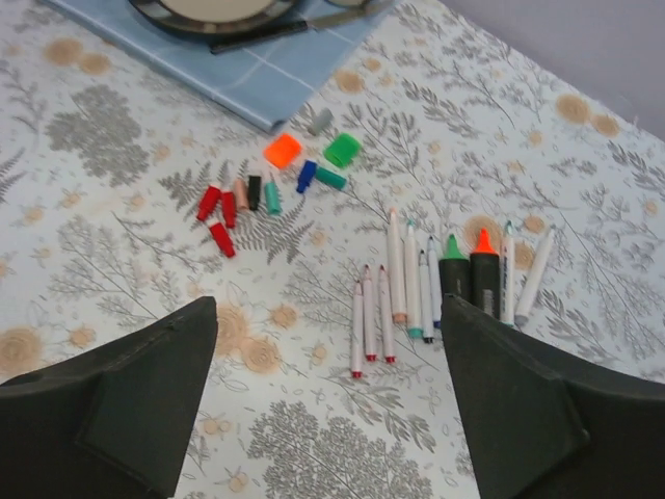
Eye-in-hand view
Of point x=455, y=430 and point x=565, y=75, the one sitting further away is point x=565, y=75.
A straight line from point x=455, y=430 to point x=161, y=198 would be 341 mm long.
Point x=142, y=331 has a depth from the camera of 107 mm.
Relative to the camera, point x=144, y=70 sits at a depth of 445 mm.
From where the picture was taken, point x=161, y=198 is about 395 mm away.
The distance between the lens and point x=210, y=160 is 412 mm.
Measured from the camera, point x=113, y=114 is 423 mm away.
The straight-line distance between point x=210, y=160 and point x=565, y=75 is 425 mm.
